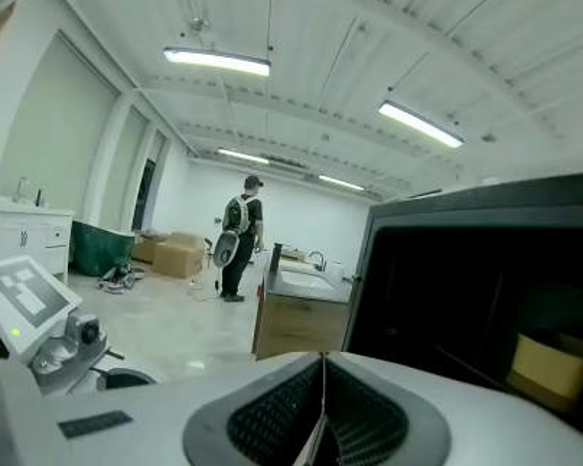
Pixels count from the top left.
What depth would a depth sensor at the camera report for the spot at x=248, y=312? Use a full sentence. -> The depth of the spot at x=248, y=312 is 269 centimeters.
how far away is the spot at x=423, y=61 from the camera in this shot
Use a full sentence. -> Along the camera's viewing axis, the spot at x=423, y=61 is 163 centimeters out.
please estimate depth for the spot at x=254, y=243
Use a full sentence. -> The camera is separated from the spot at x=254, y=243 by 300 centimeters.
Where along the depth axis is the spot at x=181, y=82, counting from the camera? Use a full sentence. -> Seen from the camera, the spot at x=181, y=82 lies at a depth of 296 centimeters.
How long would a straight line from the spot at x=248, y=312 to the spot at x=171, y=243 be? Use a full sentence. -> The distance separating the spot at x=248, y=312 and the spot at x=171, y=243 is roughly 202 centimeters.
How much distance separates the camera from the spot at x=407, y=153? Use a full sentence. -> The spot at x=407, y=153 has a depth from the camera of 332 centimeters.
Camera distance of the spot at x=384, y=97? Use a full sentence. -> Along the camera's viewing axis, the spot at x=384, y=97 is 240 centimeters out.
